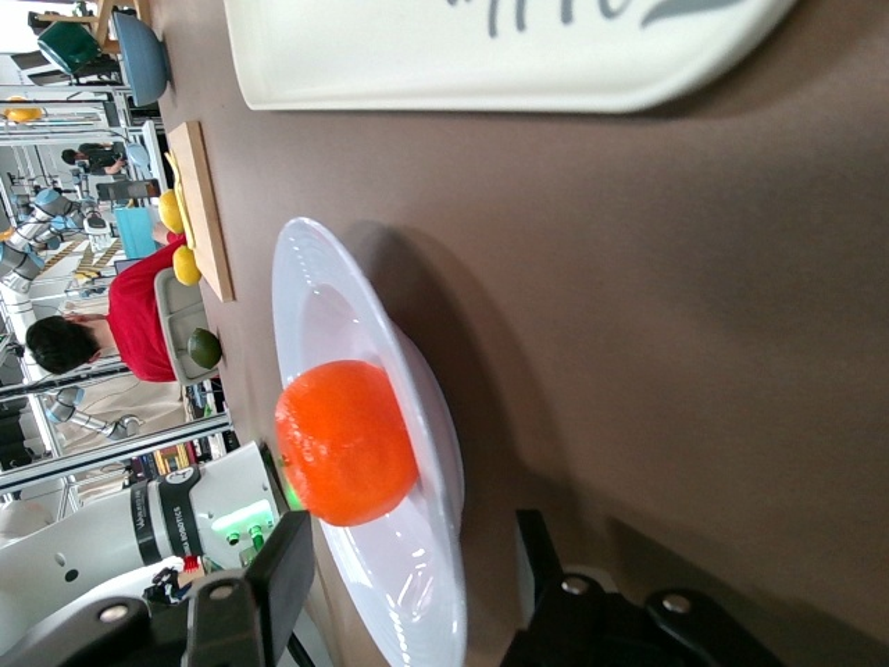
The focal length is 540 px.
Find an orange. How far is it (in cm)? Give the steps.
Pixel: (349, 442)
Edges: (318, 367), (369, 520)
Apparent size = √((369 − 318)² + (520 − 367)²) = 161 px
True size ≈ 6.9 cm
Distance = focal length × true size ÷ apparent size = 540 × 6.9 ÷ 161 = 23.1 cm
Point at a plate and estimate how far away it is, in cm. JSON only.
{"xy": [317, 285], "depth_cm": 25.4}
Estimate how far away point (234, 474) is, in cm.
76.0
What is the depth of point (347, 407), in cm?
21.7
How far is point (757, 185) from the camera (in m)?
0.095
